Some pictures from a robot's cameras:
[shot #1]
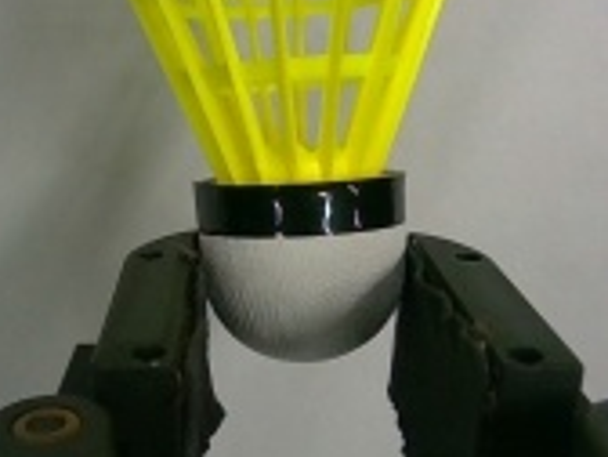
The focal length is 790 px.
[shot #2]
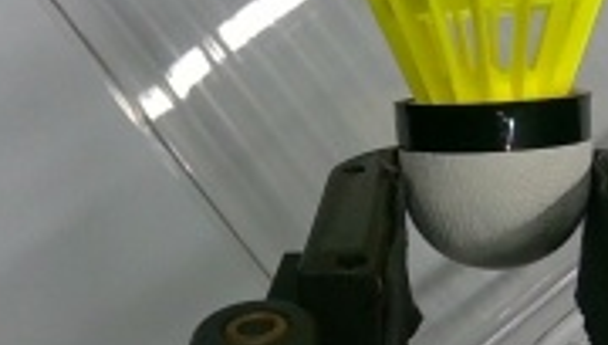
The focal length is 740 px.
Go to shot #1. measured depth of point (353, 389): 16.8 cm.
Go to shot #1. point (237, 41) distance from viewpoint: 8.6 cm.
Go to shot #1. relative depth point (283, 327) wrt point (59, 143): -6.4 cm.
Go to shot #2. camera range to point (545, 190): 8.6 cm.
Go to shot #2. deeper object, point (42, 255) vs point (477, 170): Point (42, 255).
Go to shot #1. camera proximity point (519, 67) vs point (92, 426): Point (92, 426).
